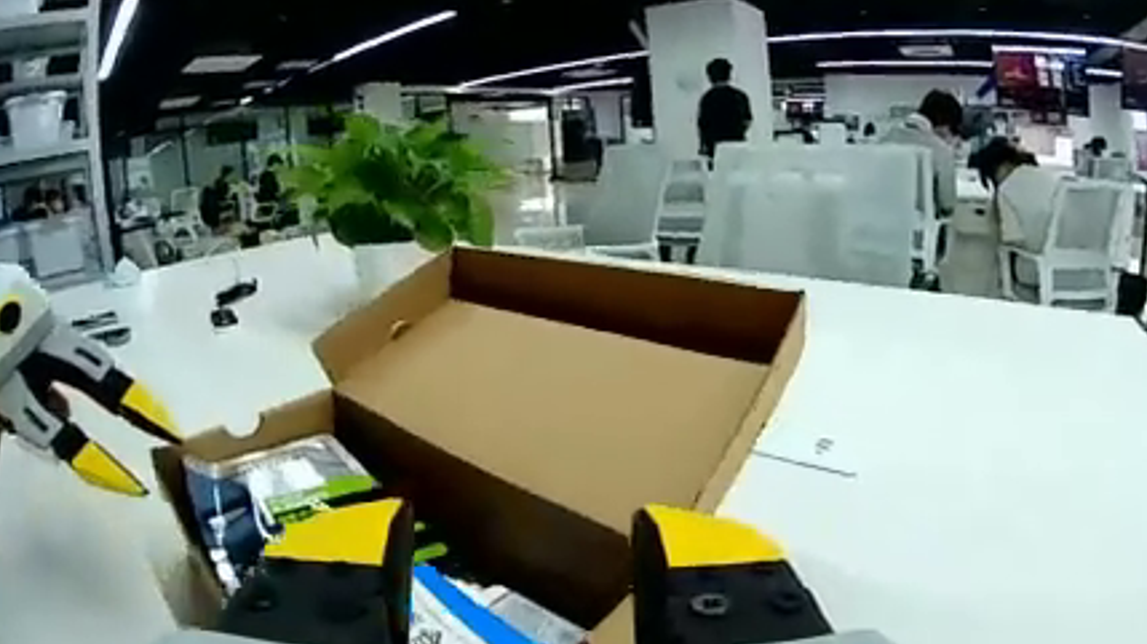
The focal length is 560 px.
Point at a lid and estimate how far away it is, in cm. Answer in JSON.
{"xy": [602, 386], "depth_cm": 32.8}
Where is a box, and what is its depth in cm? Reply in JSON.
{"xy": [530, 394], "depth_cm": 34.1}
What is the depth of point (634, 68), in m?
5.140
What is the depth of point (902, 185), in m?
0.858
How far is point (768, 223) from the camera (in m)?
1.050
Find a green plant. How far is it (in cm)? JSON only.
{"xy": [389, 180], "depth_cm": 81.0}
